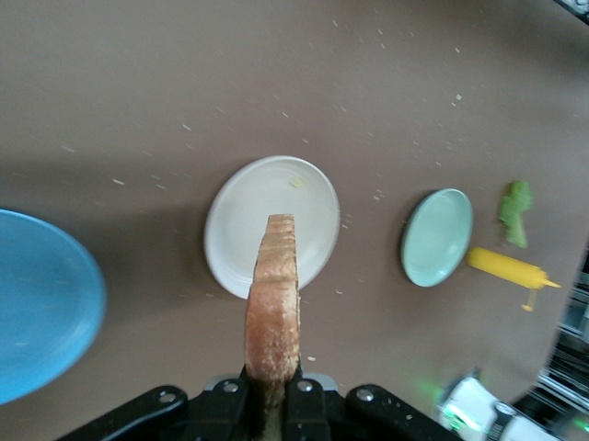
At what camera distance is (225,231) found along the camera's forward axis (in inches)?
17.65

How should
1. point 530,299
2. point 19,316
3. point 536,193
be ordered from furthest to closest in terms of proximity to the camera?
point 530,299
point 536,193
point 19,316

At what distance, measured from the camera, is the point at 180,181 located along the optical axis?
40.8 cm

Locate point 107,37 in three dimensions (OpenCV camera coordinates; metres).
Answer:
(-0.179, -0.177, 0.332)

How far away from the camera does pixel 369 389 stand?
11.1cm

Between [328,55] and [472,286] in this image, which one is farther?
[472,286]

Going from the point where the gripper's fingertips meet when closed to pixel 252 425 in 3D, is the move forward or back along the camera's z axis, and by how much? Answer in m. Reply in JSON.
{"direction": "back", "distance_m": 0.040}

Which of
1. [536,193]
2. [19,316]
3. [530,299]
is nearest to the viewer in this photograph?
[19,316]

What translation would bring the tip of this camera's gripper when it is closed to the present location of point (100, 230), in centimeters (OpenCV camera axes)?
(-19.8, -5.6, 21.1)

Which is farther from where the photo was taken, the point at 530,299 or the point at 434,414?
the point at 530,299

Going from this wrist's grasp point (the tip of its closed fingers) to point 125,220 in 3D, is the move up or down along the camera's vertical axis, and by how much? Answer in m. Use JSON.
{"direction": "up", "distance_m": 0.066}

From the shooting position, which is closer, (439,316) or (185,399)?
(185,399)

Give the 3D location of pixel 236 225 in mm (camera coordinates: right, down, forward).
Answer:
(-77, 1, 457)

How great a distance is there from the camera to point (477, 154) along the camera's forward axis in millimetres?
727

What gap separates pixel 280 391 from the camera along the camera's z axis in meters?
0.118

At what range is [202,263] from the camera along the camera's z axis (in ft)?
1.482

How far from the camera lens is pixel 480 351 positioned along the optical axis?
3.349 ft

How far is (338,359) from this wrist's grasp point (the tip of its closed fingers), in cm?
53.8

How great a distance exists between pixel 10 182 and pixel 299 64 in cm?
33.6

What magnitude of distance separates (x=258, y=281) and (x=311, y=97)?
392mm

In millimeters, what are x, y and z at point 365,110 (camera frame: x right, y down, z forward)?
(102, -170, 531)

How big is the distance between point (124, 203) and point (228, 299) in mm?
190

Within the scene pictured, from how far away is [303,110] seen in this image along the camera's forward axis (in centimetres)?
47.2

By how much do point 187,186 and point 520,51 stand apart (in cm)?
71.6

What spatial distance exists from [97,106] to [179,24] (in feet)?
0.387

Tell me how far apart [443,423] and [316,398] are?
3.495 feet

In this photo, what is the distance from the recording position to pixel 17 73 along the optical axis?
0.305 m
